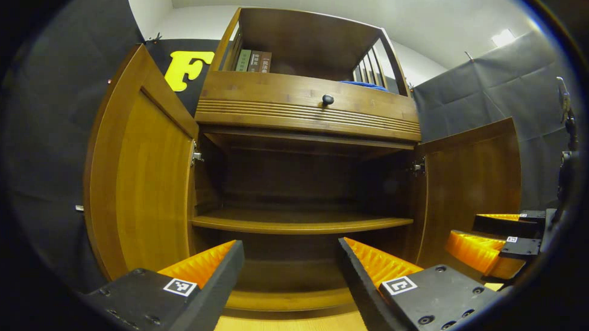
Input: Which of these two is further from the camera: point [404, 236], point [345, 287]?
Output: point [345, 287]
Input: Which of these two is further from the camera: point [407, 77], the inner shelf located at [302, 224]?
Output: point [407, 77]
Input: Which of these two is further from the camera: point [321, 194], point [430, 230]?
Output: point [321, 194]
